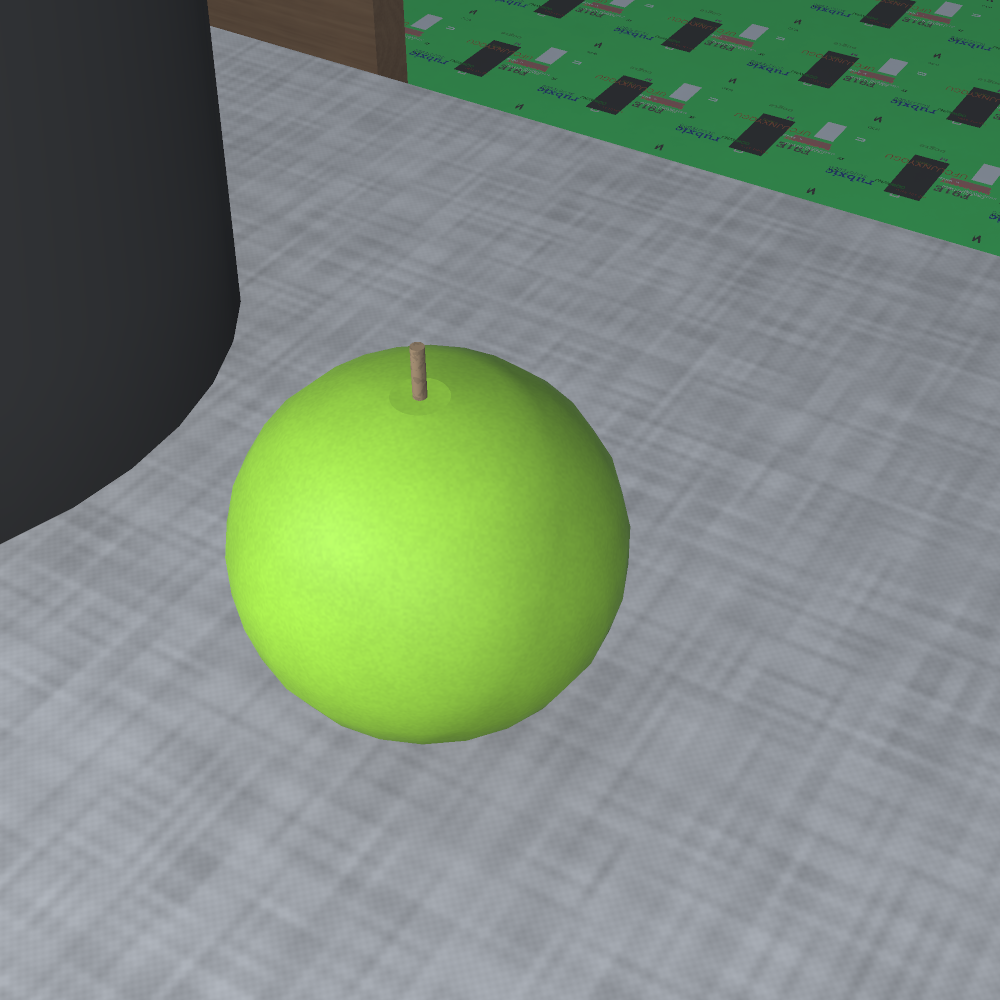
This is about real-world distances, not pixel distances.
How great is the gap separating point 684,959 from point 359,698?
0.068 metres

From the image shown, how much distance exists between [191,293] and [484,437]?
0.122m

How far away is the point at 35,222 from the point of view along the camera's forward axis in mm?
309

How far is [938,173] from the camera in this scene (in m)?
2.137

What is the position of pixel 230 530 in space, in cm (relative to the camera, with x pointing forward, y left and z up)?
(28.0, 4.6, -0.5)

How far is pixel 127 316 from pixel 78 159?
4.0cm

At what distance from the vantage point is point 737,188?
17.59 inches

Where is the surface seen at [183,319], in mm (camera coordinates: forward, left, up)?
(362, 70, 40)

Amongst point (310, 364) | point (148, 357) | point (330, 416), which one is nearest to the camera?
point (330, 416)

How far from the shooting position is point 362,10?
1352 millimetres

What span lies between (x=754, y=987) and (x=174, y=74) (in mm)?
209

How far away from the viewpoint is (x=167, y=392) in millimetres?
364

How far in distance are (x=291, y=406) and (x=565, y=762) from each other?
0.267 ft

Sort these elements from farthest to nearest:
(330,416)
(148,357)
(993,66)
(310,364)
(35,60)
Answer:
(993,66) → (310,364) → (148,357) → (35,60) → (330,416)

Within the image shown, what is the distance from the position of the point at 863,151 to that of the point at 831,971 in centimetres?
203.9

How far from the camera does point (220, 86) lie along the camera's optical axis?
49.6cm

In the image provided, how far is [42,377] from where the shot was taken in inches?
12.91

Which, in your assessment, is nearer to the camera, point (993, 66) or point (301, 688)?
point (301, 688)

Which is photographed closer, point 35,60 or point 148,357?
point 35,60

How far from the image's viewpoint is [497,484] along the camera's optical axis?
0.262 meters

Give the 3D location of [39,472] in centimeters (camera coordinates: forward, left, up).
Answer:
(34.0, 9.6, 0.6)

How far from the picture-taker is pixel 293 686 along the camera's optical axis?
0.280 meters

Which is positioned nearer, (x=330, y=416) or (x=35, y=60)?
(x=330, y=416)
